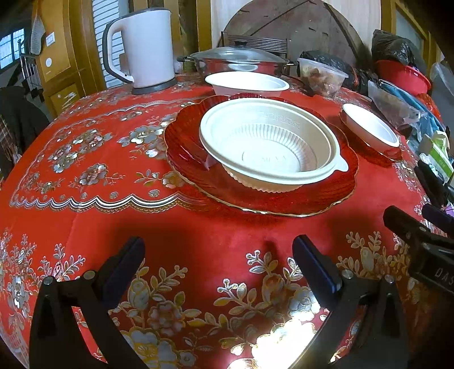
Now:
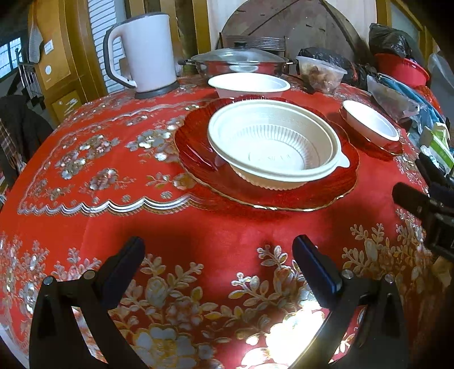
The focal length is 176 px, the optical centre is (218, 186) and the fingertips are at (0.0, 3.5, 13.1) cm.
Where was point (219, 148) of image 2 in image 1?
[211, 147]
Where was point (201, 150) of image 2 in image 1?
[193, 148]
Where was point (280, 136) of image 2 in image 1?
[276, 137]
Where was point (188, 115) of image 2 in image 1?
[181, 111]
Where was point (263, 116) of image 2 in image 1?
[259, 116]
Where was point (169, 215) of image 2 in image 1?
[156, 214]
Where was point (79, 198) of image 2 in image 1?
[68, 193]
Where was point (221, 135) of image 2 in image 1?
[214, 133]
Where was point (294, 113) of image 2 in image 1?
[292, 114]
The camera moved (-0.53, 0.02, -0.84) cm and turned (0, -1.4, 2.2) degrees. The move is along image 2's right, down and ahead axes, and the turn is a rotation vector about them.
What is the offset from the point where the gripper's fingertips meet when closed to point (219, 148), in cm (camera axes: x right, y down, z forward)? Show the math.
In image 1: (211, 147)
Lens distortion: small
With the camera's turn undone = (211, 147) rotated by (0, 1.4, -2.2) degrees = (214, 147)
Parallax in x = 214 - 219 = -5 px, too small to triangulate
Estimated depth ≈ 14.2 cm
Right of the camera = (x - centre x) · depth / focal length = (219 - 218) · 14.2 / 176 = 0.1 cm
Down from the camera = (y - centre y) · depth / focal length = (148 - 186) · 14.2 / 176 = -3.1 cm
Offset = (right, down, depth) - fingertips = (0.1, -3.1, 14.2) - (0.0, 3.5, 13.1) = (0.1, -6.6, 1.1) cm
Is that point where the fingertips would close? no
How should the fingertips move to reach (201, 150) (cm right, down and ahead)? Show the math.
In image 1: (193, 148)
Lens distortion: small
With the camera's turn undone = (193, 148) rotated by (0, 1.4, -2.2) degrees = (196, 149)
Parallax in x = 196 - 201 = -5 px, too small to triangulate
Estimated depth ≈ 17.8 cm
Right of the camera = (x - centre x) · depth / focal length = (201 - 218) · 17.8 / 176 = -1.7 cm
Down from the camera = (y - centre y) · depth / focal length = (150 - 186) · 17.8 / 176 = -3.6 cm
Offset = (right, down, depth) - fingertips = (-1.7, -3.6, 17.8) - (0.0, 3.5, 13.1) = (-1.7, -7.1, 4.7) cm
Is that point where the fingertips would close? no
